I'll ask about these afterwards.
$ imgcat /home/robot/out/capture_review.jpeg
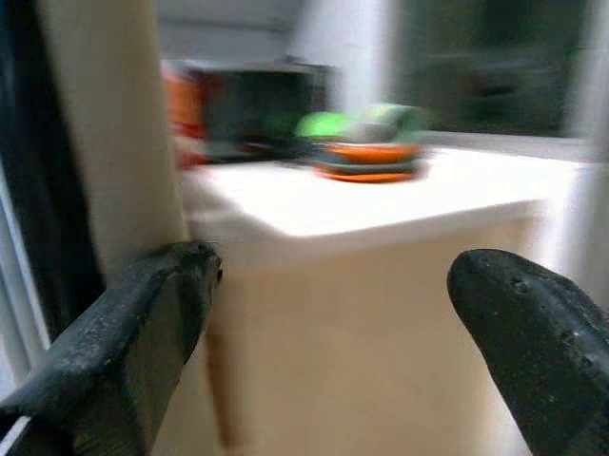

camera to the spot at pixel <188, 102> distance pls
85.2 centimetres.
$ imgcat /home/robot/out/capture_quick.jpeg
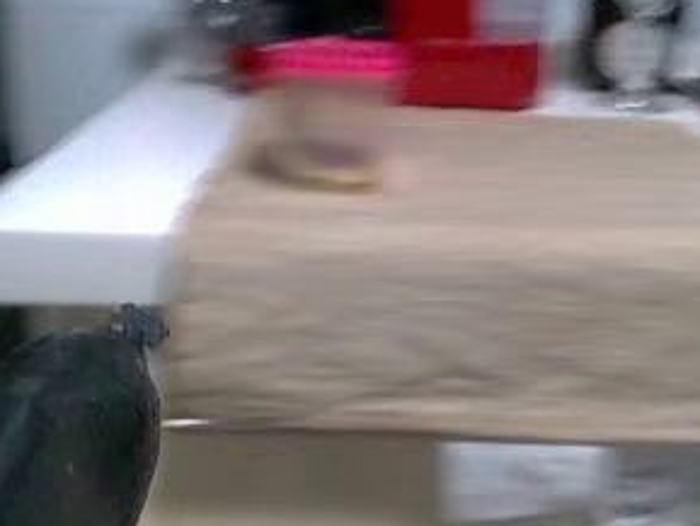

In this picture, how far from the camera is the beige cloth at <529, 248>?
42.0 centimetres.
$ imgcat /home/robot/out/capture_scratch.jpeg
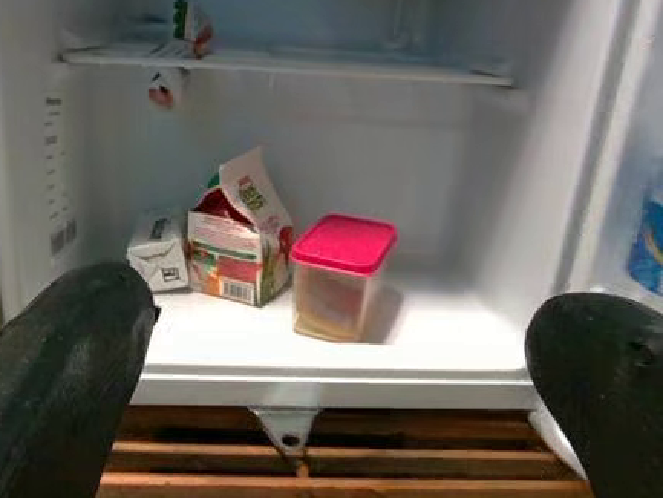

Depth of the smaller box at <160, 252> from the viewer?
48.1 centimetres.
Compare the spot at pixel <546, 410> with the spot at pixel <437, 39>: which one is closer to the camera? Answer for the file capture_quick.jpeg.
The spot at pixel <546, 410>.
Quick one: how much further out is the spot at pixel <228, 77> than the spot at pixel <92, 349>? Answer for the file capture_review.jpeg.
81.6 centimetres.
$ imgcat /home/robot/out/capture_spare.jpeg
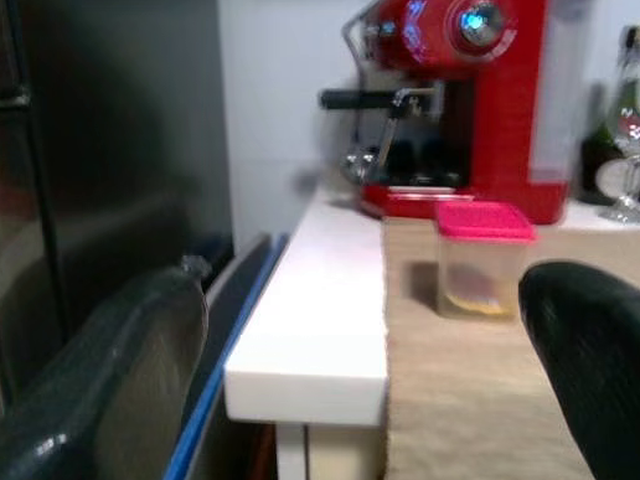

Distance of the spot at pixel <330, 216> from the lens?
63.9 centimetres.
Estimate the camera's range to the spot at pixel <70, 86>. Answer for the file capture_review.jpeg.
7.8 centimetres.
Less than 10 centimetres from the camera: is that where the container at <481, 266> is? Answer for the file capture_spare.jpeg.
Nope.
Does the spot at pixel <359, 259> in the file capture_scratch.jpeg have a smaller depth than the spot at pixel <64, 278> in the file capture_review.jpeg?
Nope.
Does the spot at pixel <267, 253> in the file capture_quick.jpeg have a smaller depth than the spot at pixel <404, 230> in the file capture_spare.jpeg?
Yep.
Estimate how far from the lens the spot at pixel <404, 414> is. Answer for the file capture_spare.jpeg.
27.6 centimetres.
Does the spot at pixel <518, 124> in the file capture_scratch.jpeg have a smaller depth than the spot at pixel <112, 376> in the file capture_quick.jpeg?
Nope.
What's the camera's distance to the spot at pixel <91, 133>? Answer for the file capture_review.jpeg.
8.2 centimetres.
